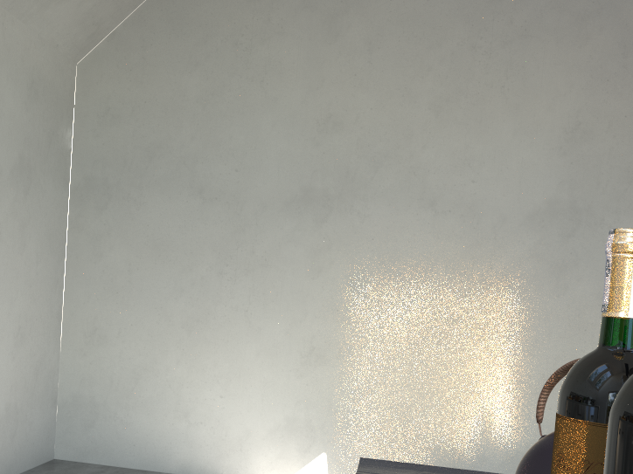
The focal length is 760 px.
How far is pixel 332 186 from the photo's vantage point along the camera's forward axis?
435cm

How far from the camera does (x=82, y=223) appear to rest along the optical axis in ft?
14.7

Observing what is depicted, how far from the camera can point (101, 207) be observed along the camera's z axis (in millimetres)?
4475

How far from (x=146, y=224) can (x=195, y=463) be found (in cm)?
142

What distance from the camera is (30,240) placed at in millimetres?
4022

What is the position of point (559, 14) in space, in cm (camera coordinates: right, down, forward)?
(127, -114, 431)

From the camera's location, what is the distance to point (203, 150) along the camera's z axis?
175 inches

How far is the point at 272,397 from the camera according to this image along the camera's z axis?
4.26 meters

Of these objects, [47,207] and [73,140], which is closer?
[47,207]

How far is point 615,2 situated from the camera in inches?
169

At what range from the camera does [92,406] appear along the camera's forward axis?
172 inches

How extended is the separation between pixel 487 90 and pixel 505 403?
5.50ft

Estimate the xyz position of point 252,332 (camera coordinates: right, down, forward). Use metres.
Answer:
(-0.37, 0.54, 4.31)

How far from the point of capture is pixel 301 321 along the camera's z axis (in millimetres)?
4289

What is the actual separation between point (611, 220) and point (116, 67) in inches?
113

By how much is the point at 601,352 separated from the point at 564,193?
372 centimetres

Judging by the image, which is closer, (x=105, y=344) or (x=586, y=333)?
(x=586, y=333)

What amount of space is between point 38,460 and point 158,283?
1244mm

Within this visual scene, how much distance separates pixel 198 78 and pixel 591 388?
13.4 ft

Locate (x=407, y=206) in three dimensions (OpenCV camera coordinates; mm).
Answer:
(496, -158, 4288)
